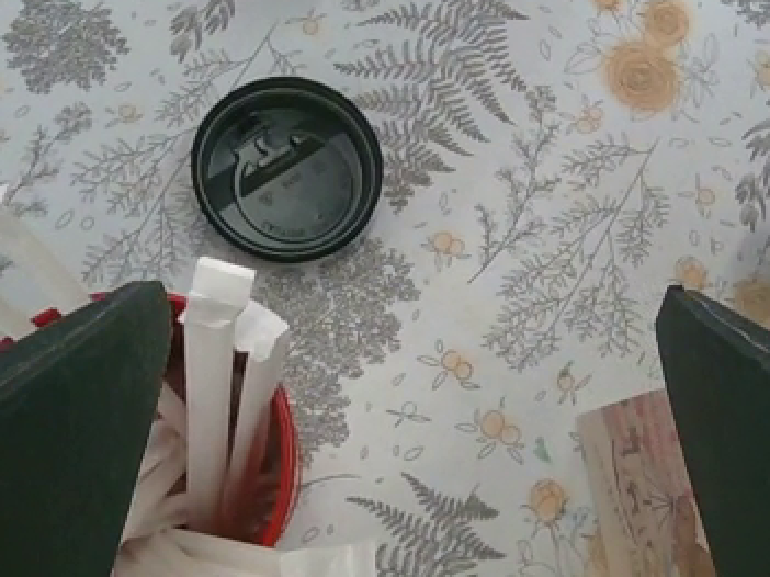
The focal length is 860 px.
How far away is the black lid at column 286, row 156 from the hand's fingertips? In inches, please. 11.4 inches
